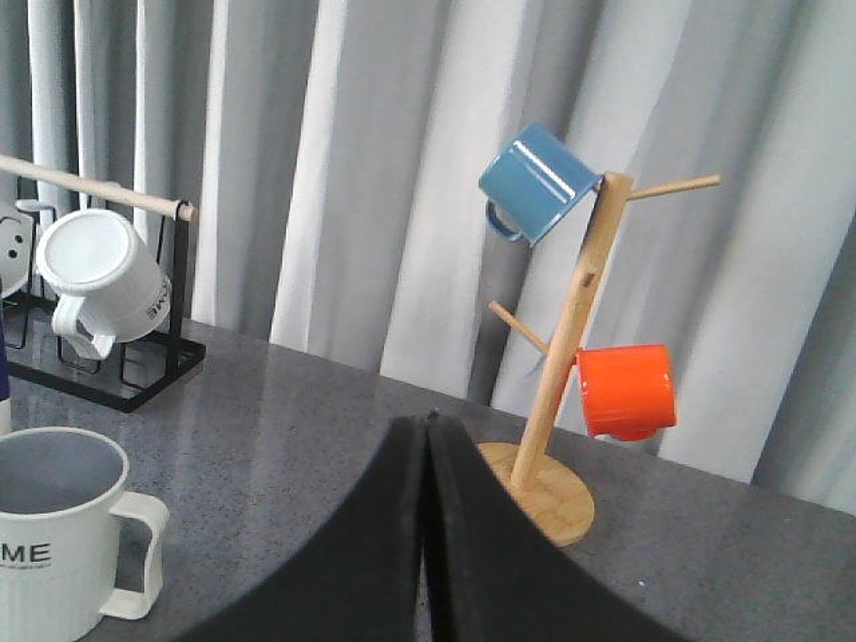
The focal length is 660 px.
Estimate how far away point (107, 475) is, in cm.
38.8
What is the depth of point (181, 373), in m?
0.661
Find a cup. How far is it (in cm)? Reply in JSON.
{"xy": [111, 286], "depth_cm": 53.0}
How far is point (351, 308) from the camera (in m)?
0.762
